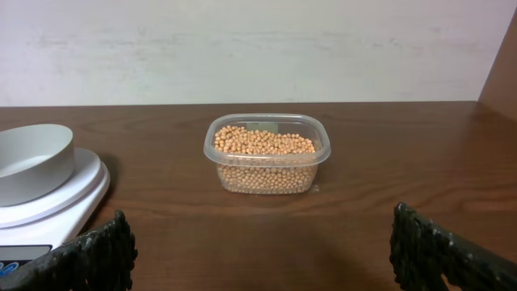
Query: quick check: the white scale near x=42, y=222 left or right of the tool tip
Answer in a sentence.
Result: Aligning the TCP with the white scale requires a shift to the left.
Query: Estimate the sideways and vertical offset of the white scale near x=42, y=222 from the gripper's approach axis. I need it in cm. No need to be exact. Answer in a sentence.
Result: In the gripper's own frame, pointing the fingers straight at the white scale near x=42, y=222 calls for a shift of 23 centimeters left and 12 centimeters down.
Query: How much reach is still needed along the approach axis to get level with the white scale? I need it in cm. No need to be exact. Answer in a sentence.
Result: The gripper's remaining advance to be level with the white scale is 15 centimeters.
